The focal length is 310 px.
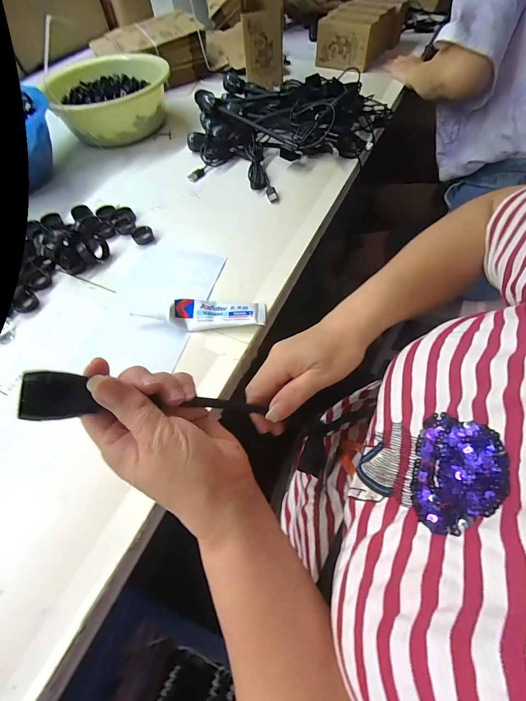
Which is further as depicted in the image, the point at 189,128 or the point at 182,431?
the point at 189,128

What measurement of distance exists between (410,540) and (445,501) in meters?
0.029

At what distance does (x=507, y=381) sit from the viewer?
0.179 meters

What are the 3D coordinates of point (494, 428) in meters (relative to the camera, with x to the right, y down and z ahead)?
(0.131, 0.044, 0.175)

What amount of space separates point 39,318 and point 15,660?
31.9 centimetres

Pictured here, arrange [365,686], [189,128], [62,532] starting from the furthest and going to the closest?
[189,128] > [62,532] > [365,686]

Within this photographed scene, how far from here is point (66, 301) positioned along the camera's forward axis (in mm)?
390

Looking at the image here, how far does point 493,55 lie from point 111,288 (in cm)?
65.1

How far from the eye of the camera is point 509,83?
497 millimetres

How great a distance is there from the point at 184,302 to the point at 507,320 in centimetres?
29.6

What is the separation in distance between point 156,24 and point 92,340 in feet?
2.528

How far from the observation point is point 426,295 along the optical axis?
1.003 ft

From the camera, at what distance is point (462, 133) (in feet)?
2.078

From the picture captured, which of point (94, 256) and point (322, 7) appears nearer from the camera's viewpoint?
point (94, 256)

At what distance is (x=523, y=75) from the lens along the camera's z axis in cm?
49.3

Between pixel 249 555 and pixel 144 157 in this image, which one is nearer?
pixel 249 555

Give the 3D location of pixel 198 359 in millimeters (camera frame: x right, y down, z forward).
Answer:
(-70, 9, 338)

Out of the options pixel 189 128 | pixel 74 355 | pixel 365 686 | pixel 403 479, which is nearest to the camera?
pixel 365 686

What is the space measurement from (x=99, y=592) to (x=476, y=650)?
24.2 cm

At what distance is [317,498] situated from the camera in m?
0.287

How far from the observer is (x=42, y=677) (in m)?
0.209

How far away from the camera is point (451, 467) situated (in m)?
0.187

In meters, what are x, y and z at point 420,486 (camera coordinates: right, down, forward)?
(0.097, 0.084, 0.192)
